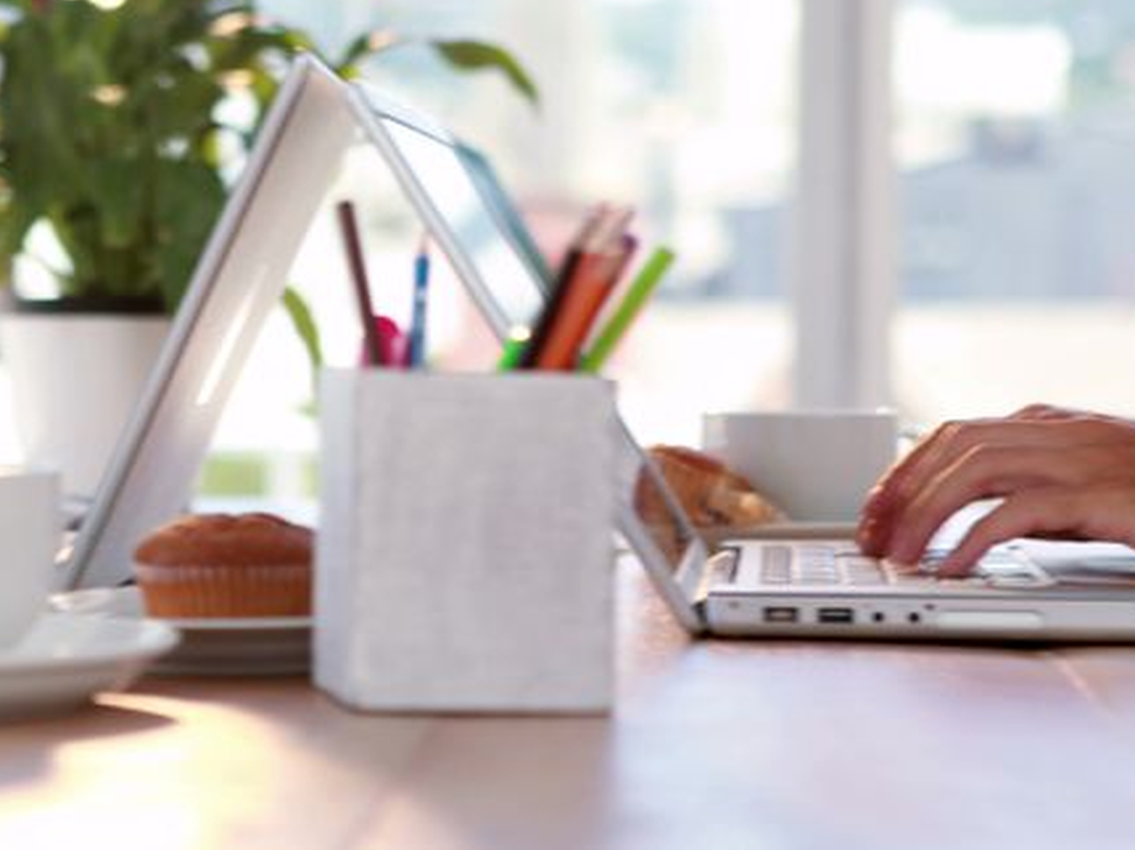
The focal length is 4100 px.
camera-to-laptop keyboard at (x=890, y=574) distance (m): 1.50
